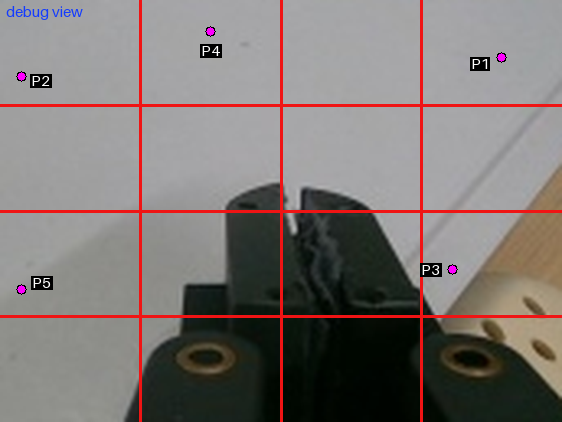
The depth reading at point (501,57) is 15.4 cm.
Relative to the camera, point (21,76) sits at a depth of 12.0 cm.
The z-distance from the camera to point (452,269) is 12.1 cm.
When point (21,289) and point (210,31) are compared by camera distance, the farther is point (210,31).
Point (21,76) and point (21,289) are 4.1 cm apart.
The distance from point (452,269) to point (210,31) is 6.4 cm.
